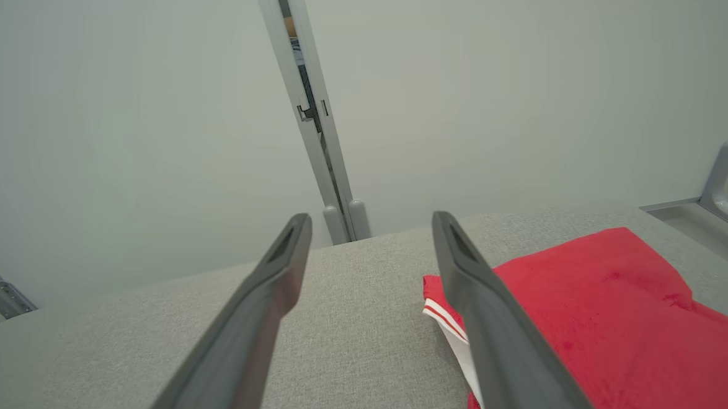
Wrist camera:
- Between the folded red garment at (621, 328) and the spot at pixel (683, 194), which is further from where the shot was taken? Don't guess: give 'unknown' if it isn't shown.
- The spot at pixel (683, 194).
